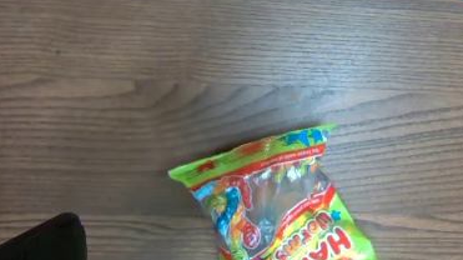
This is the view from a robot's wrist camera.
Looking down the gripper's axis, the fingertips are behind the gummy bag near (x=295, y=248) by 19 cm.
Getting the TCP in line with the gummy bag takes 0 cm right and 20 cm down.
